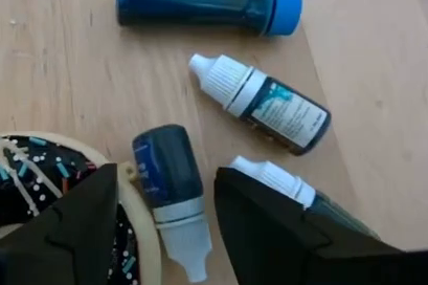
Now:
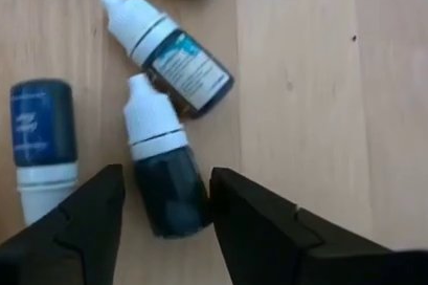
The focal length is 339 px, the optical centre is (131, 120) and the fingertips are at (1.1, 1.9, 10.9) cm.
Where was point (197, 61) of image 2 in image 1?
[293, 105]
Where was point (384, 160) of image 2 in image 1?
out of view
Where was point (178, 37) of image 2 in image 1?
[270, 86]
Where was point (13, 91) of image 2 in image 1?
[134, 144]
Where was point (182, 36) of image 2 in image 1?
[274, 84]
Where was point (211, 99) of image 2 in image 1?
[315, 136]
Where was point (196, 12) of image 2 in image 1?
[271, 54]
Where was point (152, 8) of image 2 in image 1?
[240, 65]
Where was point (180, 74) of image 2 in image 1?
[280, 120]
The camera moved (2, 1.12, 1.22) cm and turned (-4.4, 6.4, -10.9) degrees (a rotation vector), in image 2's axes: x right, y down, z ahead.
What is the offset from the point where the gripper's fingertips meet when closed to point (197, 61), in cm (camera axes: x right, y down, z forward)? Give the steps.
In image 1: (293, 105)
Lens distortion: small
Corrected for the turn = (293, 105) rotated by (4.4, -6.4, 10.9) degrees = (252, 106)
Parallax in x = 252 - 197 = 55 px
Pixels from centre = 252 - 131 = 121 px
Depth = (focal length * move right - pixels from centre * move ahead) / parallax = (339 * 2 - 121 * 1.22) / 55 = (678 - 147.62) / 55 = 530.38 / 55 = 9.6 cm
Right of the camera = (x - centre x) * depth / focal length = (197 - 131) * 9.6 / 339 = 1.9 cm
Down from the camera = (y - centre y) * depth / focal length = (61 - 120) * 9.6 / 339 = -1.7 cm
Offset = (right, down, depth) - fingertips = (1.9, -1.7, 9.6) - (1.1, 1.9, 10.9) = (0.8, -3.6, -1.3) cm
Would closing now pinch that exact spot? no
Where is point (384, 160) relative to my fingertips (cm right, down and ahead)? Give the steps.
In image 1: out of view, so can't triangulate
Estimated depth: about 11.2 cm
Right of the camera: about 8.5 cm
Down from the camera: about 1.4 cm
Offset = (right, down, depth) - fingertips = (8.5, 1.4, 11.2) - (1.1, 1.9, 10.9) = (7.4, -0.5, 0.3) cm
Would closing now pinch that exact spot? no
